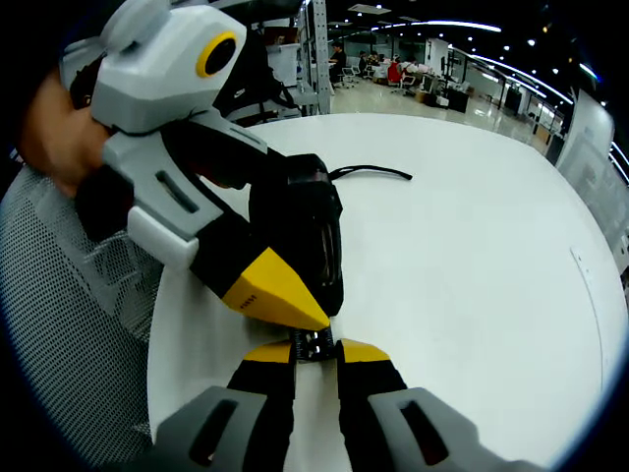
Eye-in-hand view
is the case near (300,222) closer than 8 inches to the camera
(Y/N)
Y.
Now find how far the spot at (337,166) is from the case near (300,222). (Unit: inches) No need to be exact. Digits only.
7
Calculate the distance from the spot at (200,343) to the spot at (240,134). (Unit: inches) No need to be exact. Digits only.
6
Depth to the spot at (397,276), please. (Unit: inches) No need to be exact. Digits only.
6
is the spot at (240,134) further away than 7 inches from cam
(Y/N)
N.
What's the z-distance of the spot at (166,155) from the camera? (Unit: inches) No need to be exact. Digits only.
3
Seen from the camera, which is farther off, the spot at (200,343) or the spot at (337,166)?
spot at (337,166)
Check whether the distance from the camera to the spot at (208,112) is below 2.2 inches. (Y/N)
N.
